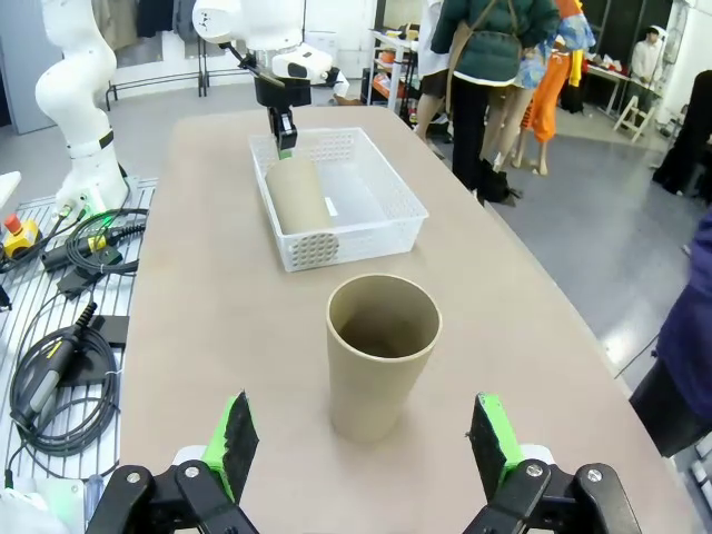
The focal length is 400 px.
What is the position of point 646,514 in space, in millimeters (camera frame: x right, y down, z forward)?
(327, 263, 317)

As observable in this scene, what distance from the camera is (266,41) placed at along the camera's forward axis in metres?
0.50

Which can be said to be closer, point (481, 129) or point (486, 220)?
point (486, 220)

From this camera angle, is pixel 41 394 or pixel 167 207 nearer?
pixel 41 394

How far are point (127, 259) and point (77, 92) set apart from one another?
0.36 metres

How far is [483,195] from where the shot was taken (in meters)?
2.40

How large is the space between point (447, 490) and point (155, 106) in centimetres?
386.9

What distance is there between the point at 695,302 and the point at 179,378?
74.8 centimetres

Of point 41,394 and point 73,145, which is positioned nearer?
point 41,394

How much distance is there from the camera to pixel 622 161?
131.35 inches

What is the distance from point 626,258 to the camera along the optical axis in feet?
7.04

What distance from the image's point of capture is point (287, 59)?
20.32 inches

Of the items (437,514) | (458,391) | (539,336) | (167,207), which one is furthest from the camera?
(167,207)

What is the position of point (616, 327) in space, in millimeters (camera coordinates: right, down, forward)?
(1288, 228, 1719)

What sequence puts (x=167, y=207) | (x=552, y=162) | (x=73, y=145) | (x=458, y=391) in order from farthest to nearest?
(x=552, y=162) > (x=73, y=145) > (x=167, y=207) > (x=458, y=391)

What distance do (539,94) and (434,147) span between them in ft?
2.93

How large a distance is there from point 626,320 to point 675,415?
141.9 cm

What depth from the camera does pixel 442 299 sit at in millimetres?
537

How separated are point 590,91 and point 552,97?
10.011 ft

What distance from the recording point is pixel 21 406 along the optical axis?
0.43 metres

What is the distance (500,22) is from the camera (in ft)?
5.01

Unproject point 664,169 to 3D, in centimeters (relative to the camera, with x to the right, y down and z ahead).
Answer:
(298.8, -108.9, 302.6)

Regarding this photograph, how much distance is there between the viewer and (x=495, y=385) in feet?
1.45
